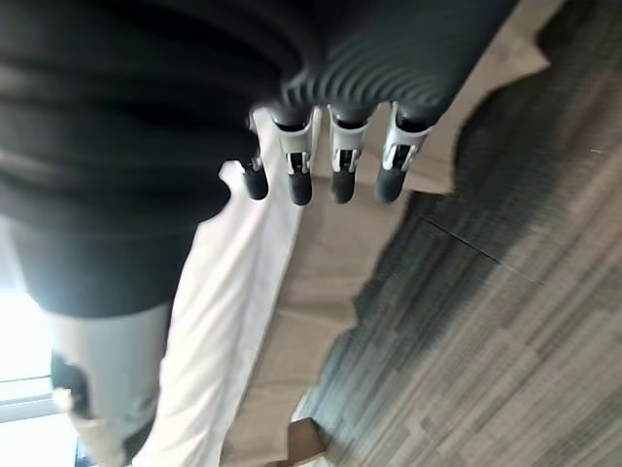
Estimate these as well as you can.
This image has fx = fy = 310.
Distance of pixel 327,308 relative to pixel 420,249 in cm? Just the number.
32.0
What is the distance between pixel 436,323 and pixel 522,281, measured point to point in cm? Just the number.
19.1
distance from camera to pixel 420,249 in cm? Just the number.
70.1
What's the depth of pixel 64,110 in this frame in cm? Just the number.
4.6
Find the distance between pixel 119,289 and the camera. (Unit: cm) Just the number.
6.1
